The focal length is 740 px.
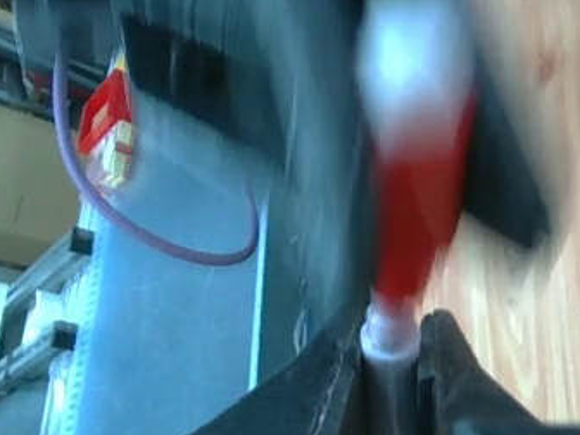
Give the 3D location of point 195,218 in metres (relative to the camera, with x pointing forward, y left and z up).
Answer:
(0.664, 0.077, -0.001)

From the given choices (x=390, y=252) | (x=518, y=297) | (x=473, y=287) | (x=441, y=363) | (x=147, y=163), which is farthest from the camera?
(x=147, y=163)

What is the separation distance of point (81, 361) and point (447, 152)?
30.38 inches

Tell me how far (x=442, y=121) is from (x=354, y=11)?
0.02 metres

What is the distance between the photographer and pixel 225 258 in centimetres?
56.9

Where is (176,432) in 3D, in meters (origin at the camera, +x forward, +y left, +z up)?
(0.571, 0.081, -0.160)

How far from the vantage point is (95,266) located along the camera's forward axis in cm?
86.2

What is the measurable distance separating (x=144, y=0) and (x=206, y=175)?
54.3 cm

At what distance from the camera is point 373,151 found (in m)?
0.09

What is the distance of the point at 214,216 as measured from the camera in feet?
2.05

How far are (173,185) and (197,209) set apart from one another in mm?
78

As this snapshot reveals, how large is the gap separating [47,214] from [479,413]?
12.345 feet

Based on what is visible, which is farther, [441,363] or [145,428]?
[145,428]

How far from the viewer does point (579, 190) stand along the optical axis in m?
0.31

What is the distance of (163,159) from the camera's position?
78.1cm

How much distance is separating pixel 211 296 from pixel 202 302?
0.55 inches

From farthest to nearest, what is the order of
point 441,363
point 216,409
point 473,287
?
point 216,409 → point 473,287 → point 441,363

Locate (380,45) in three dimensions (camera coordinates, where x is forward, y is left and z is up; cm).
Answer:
(8.8, -1.1, 2.0)

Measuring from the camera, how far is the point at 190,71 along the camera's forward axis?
5.23 inches

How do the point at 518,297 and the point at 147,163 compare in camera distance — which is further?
the point at 147,163

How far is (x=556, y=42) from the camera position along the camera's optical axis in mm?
344

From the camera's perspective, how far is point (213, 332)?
56.7cm

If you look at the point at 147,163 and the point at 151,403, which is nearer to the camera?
the point at 151,403
